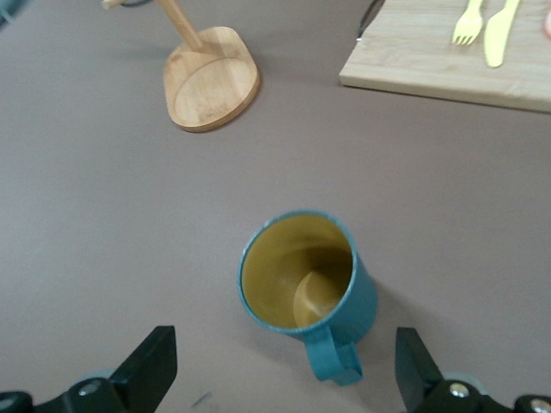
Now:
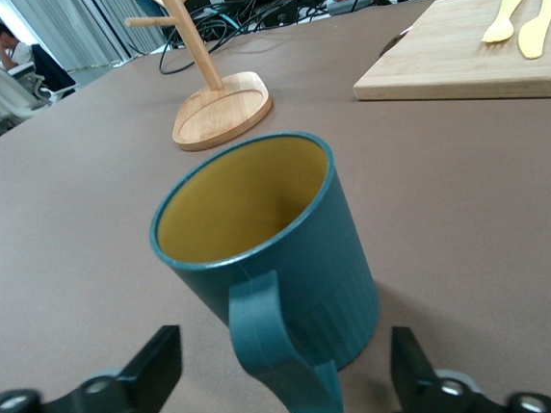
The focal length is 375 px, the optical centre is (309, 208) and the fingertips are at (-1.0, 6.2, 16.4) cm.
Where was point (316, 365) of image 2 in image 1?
[343, 345]
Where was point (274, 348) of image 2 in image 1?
[336, 372]
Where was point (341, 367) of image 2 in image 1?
[355, 341]
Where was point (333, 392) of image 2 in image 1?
[354, 363]
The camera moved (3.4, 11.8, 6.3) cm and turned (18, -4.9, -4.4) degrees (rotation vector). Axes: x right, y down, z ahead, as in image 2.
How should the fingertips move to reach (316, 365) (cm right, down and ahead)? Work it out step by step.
In image 1: (343, 345)
Lens distortion: small
With the camera's turn undone = (343, 345) rotated by (-18, 4.9, 4.4) degrees = (368, 509)
Shift in y = 509 - 365 = 144 px
Pixels from centre = 509 - 208 = 301 px
Depth = (focal length * move down - pixels from centre * move ahead) / shift = (375 * 11.8 - 301 * 6.3) / 144 = (4425 - 1896.3) / 144 = 2528.7 / 144 = 17.6 cm
Right of the camera = (x - centre x) * depth / focal length = (316 - 309) * 17.6 / 375 = 0.3 cm
Down from the camera = (y - centre y) * depth / focal length = (365 - 208) * 17.6 / 375 = 7.4 cm
Offset = (right, down, depth) - fingertips = (0.3, 7.4, 17.6) - (-1.0, 6.2, 16.4) = (1.3, 1.2, 1.2) cm
Between the fingers? maybe
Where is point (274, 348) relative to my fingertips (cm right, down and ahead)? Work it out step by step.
In image 1: (336, 372)
Lens distortion: small
With the camera's turn undone = (336, 372) rotated by (-18, 4.9, 4.4) degrees = (358, 547)
Shift in y = 547 - 348 = 199 px
Pixels from centre = 547 - 208 = 339 px
Depth = (focal length * move down - pixels from centre * move ahead) / shift = (375 * 11.8 - 339 * 6.3) / 199 = (4425 - 2135.7) / 199 = 2289.3 / 199 = 11.5 cm
Right of the camera = (x - centre x) * depth / focal length = (274 - 309) * 11.5 / 375 = -1.1 cm
Down from the camera = (y - centre y) * depth / focal length = (348 - 208) * 11.5 / 375 = 4.3 cm
Offset = (right, down, depth) - fingertips = (-1.1, 4.3, 11.5) - (-1.0, 6.2, 16.4) = (-0.1, -1.9, -4.9) cm
Between the fingers? no
